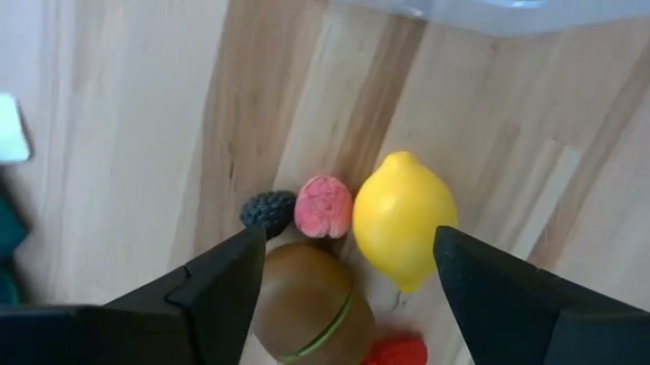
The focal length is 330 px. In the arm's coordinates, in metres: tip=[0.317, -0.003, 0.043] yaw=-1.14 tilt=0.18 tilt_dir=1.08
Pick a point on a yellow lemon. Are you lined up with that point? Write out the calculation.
Yellow lemon: pixel (402, 219)
Where the gripper would land: (359, 214)
Gap right in the picture ≈ 0.017 m
Gap up in the picture ≈ 0.002 m
Picture right, in the arm's axes = (cos(yaw), sin(yaw)) = (cos(-1.14), sin(-1.14)) = (0.418, -0.909)
Picture up, in the arm's axes = (-sin(yaw), cos(yaw)) = (0.909, 0.418)
Move = gap right × picture right + gap up × picture up = 0.017 × (0.418, -0.909) + 0.002 × (0.909, 0.418) = (0.009, -0.015) m
Goal = tip + move = (0.317, -0.003) + (0.009, -0.015) = (0.326, -0.018) m
Distance to move = √(0.009² + (-0.015)²) = 0.017 m
Lined up (within 0.02 m)? 0.017 < 0.02, so yes
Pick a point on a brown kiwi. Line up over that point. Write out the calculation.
Brown kiwi: pixel (309, 303)
Where the gripper would land: (359, 214)
Gap right in the picture ≈ -0.019 m
Gap up in the picture ≈ -0.035 m
Picture right, in the arm's axes = (cos(yaw), sin(yaw)) = (cos(-1.14), sin(-1.14)) = (0.418, -0.909)
Picture up, in the arm's axes = (-sin(yaw), cos(yaw)) = (0.909, 0.418)
Move = gap right × picture right + gap up × picture up = -0.019 × (0.418, -0.909) + (-0.035) × (0.909, 0.418) = (-0.040, 0.003) m
Goal = tip + move = (0.317, -0.003) + (-0.040, 0.003) = (0.277, 0.000) m
Distance to move = √((-0.040)² + 0.003²) = 0.040 m
Lined up before moving (within 0.02 m)? 0.040 ≥ 0.02, so no
